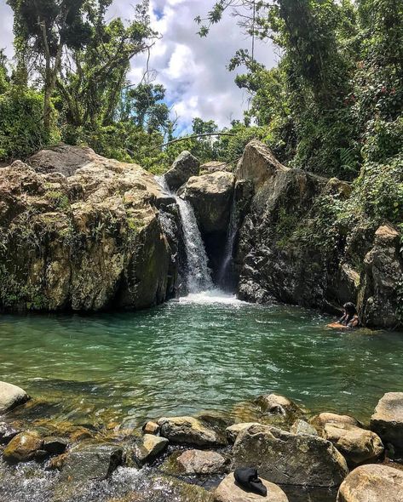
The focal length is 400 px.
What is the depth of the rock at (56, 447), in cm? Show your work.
Edge pixels: (42, 446), (67, 446)
True span ≈ 32.3 cm
Span in pixels = 67 - 42 = 25 px
Distance from the camera = focal length * true span / span in pixels = 400 * 32.3 / 25 = 516.8 cm
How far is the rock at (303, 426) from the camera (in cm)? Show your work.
Edge pixels: (289, 430), (317, 432)
True span ≈ 37.8 cm
Span in pixels = sqrt((317 - 289)^2 + (432 - 430)^2) = 28 px
Distance from the camera = focal length * true span / span in pixels = 400 * 37.8 / 28 = 540.0 cm
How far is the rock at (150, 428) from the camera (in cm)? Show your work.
Edge pixels: (142, 428), (159, 428)
True span ≈ 24.2 cm
Span in pixels = 159 - 142 = 17 px
Distance from the camera = focal length * true span / span in pixels = 400 * 24.2 / 17 = 569.4 cm
